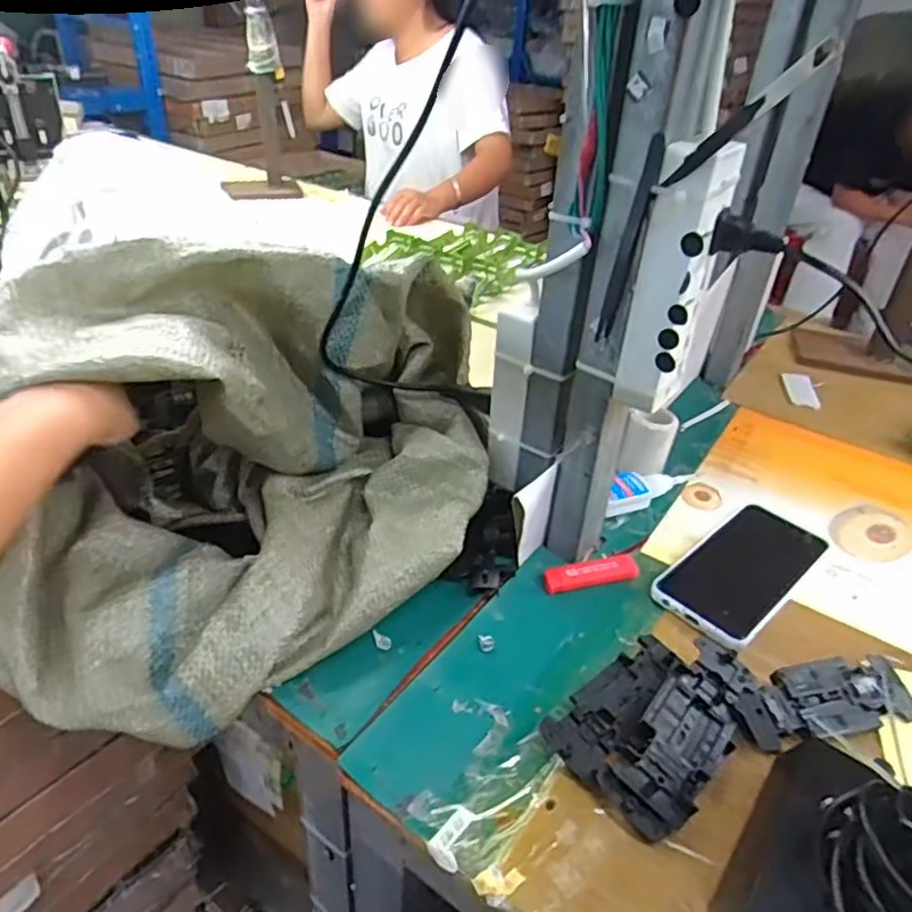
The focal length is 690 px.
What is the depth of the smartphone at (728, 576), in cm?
56.3
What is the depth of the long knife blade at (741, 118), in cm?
34.8
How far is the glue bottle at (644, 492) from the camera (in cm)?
63.3
